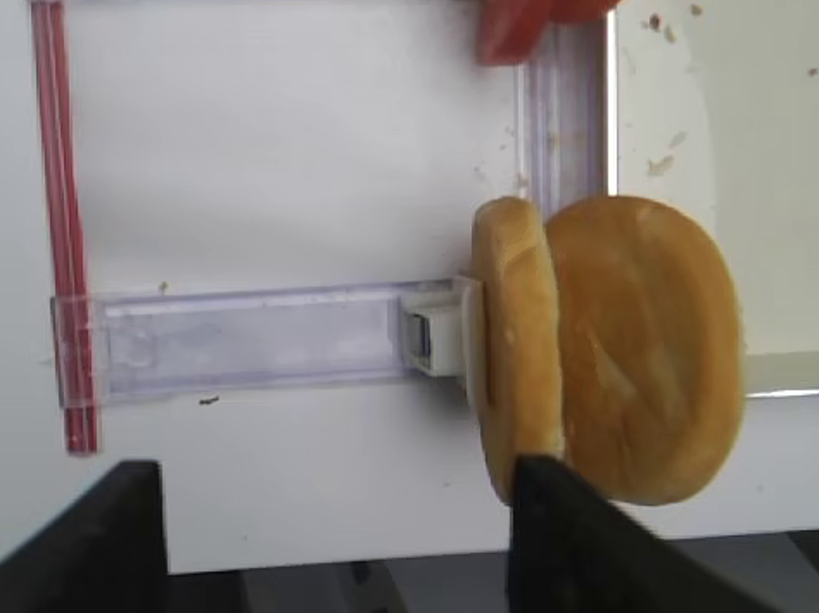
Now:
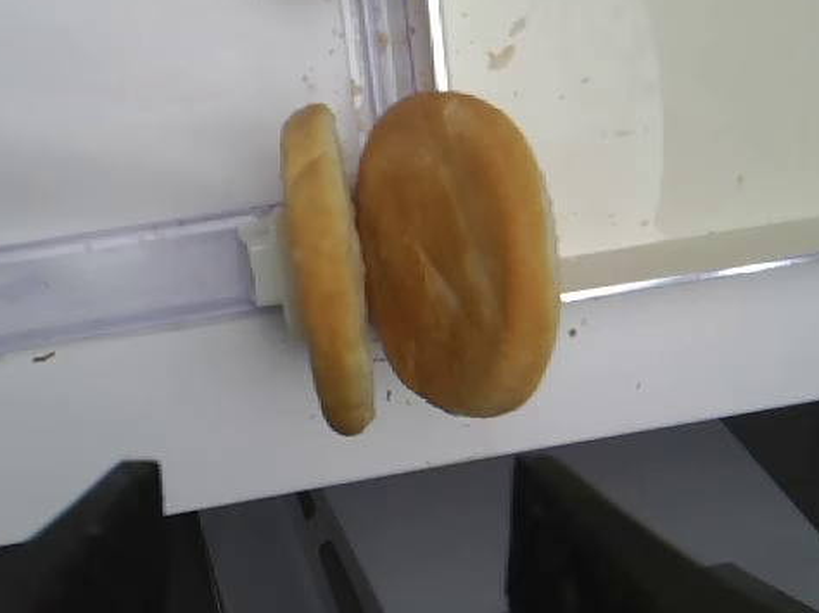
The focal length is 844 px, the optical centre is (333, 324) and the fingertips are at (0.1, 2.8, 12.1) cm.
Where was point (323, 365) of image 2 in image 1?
[524, 440]
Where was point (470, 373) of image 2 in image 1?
[643, 462]
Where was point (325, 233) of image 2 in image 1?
[539, 319]
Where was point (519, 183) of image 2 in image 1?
[714, 290]
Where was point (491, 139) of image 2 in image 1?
[688, 246]
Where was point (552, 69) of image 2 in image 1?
[707, 182]
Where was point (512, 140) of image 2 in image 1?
[708, 250]
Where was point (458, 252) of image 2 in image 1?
[642, 346]
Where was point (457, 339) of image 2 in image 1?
[629, 427]
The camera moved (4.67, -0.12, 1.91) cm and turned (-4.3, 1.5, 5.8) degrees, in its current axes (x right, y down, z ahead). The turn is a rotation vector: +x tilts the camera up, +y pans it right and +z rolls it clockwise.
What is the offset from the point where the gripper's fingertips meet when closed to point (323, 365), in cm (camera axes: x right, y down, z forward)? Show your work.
Match in image 1: (524, 440)
Lens distortion: small
Without the rotation = (524, 440) rotated by (4.3, -1.5, -5.8) degrees = (507, 357)
Shift in x = 507 - 323 = 184 px
Pixels from centre = 507 - 333 = 174 px
Depth = (focal length * move right - pixels from centre * move ahead) / shift = (844 * 4.67 - 174 * 1.91) / 184 = (3941.48 - 332.34) / 184 = 3609.14 / 184 = 19.6 cm
Right of the camera = (x - centre x) * depth / focal length = (323 - 333) * 19.6 / 844 = -0.2 cm
Down from the camera = (y - centre y) * depth / focal length = (365 - 324) * 19.6 / 844 = 1.0 cm
From the fingertips = (right, down, depth) - fingertips = (-0.2, 1.0, 19.6) - (0.1, 2.8, 12.1) = (-0.3, -1.8, 7.5) cm
Between the fingers? no
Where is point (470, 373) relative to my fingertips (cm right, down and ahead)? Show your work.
Match in image 1: (643, 462)
Lens distortion: small
Without the rotation = (643, 462) rotated by (4.3, -1.5, -5.8) degrees = (625, 367)
Shift in x = 625 - 470 = 155 px
Pixels from centre = 625 - 333 = 292 px
Depth = (focal length * move right - pixels from centre * move ahead) / shift = (844 * 4.67 - 292 * 1.91) / 155 = (3941.48 - 557.72) / 155 = 3383.76 / 155 = 21.8 cm
Right of the camera = (x - centre x) * depth / focal length = (470 - 333) * 21.8 / 844 = 3.5 cm
Down from the camera = (y - centre y) * depth / focal length = (373 - 324) * 21.8 / 844 = 1.3 cm
From the fingertips = (right, down, depth) - fingertips = (3.5, 1.3, 21.8) - (0.1, 2.8, 12.1) = (3.4, -1.5, 9.7) cm
Between the fingers? no
